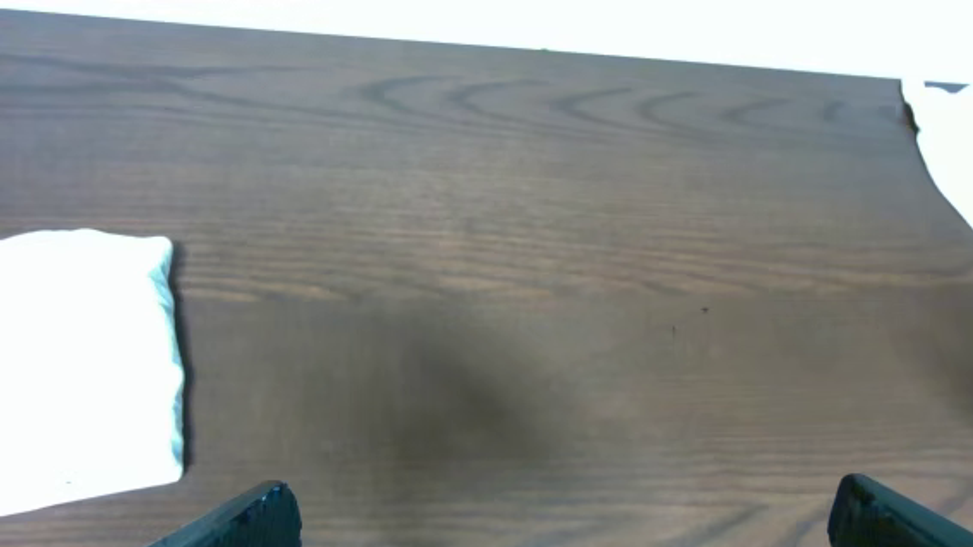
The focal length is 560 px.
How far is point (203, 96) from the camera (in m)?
0.52
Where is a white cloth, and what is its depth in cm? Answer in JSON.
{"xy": [90, 352], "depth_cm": 33.5}
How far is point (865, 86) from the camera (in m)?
0.73
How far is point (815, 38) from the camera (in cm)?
68.9
